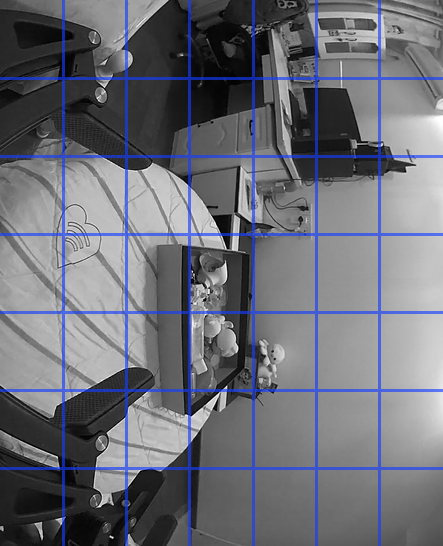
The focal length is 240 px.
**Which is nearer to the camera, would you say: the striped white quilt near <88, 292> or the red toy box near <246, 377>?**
striped white quilt

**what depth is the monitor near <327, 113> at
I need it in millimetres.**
1282

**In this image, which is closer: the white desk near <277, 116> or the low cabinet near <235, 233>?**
white desk

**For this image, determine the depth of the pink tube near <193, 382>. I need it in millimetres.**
368

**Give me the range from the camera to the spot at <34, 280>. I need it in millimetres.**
181

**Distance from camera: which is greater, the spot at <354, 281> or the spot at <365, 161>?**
spot at <354, 281>

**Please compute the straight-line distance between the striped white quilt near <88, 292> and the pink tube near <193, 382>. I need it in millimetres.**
229

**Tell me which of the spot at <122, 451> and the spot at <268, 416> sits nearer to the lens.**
spot at <122, 451>

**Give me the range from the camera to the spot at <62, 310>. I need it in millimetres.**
211

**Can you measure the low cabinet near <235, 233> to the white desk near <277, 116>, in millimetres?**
708

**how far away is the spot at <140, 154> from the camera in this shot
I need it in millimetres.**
89

